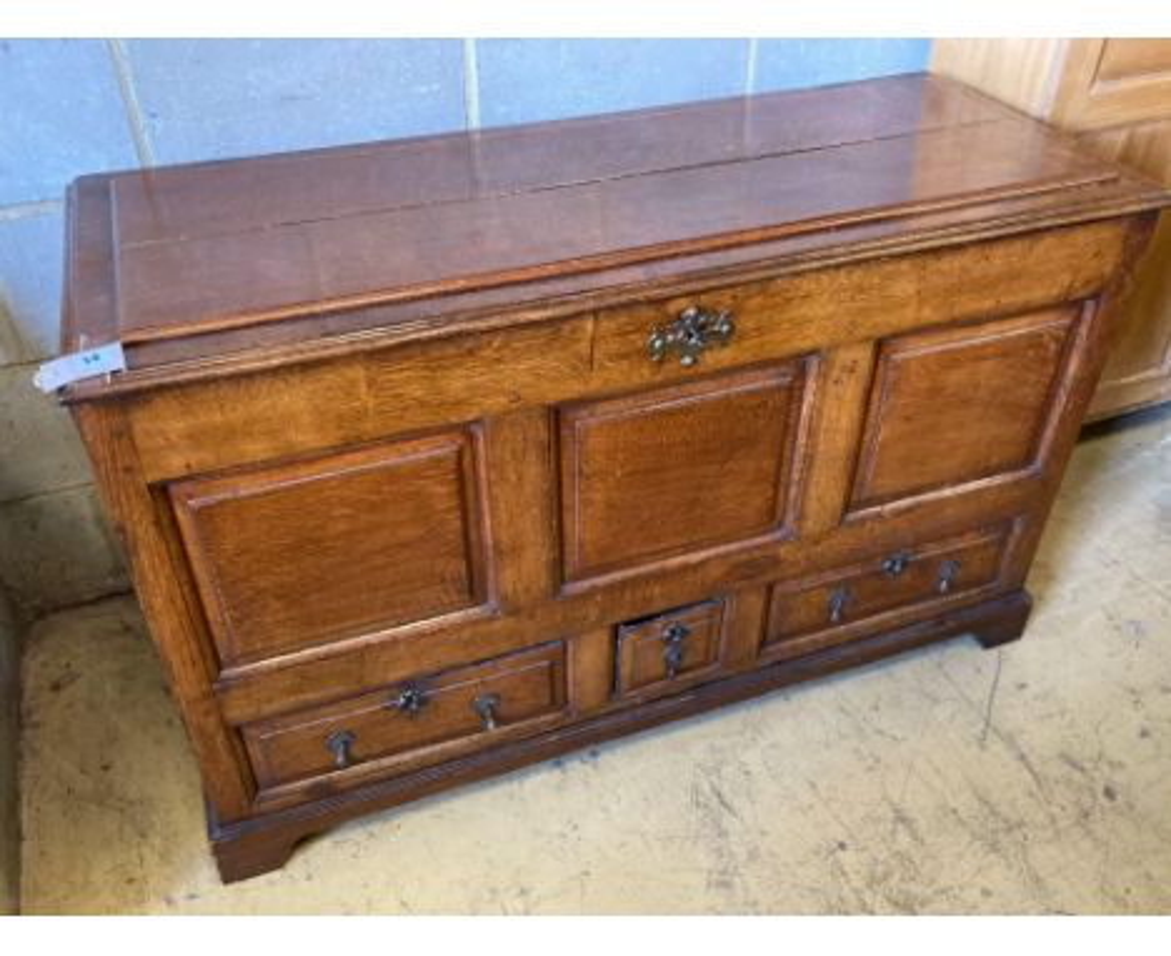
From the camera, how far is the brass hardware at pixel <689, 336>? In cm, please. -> About 173.1 centimetres from the camera.
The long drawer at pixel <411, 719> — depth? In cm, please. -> Depth: 196.5 centimetres.
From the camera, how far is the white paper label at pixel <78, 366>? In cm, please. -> Approximately 153.7 centimetres.
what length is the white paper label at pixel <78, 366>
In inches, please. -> Estimated 3.4 inches.
